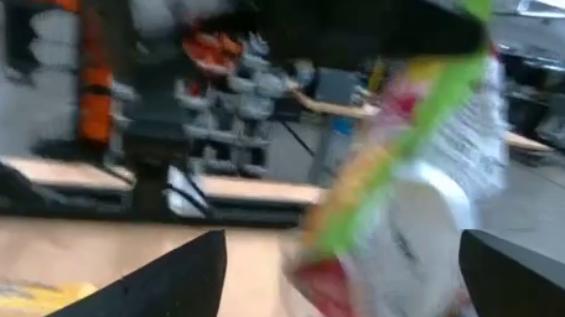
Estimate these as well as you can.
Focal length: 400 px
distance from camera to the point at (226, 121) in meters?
2.22 m

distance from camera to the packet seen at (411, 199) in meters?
0.13 m

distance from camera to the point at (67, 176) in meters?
0.61 m

